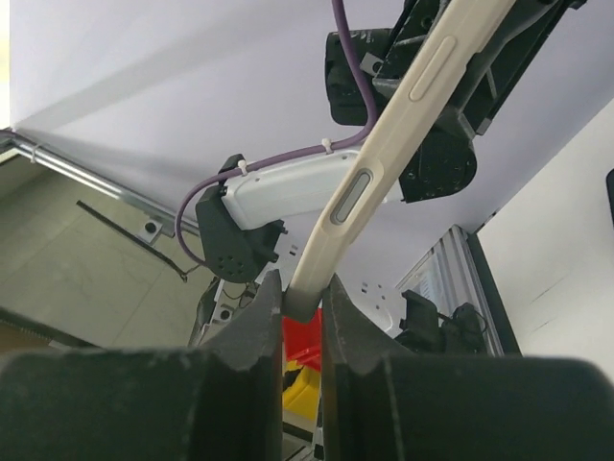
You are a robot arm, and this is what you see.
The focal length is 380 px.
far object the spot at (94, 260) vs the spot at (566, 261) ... The spot at (94, 260)
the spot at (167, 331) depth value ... 2693mm
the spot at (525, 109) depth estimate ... 620mm
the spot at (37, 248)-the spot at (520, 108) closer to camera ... The spot at (520, 108)
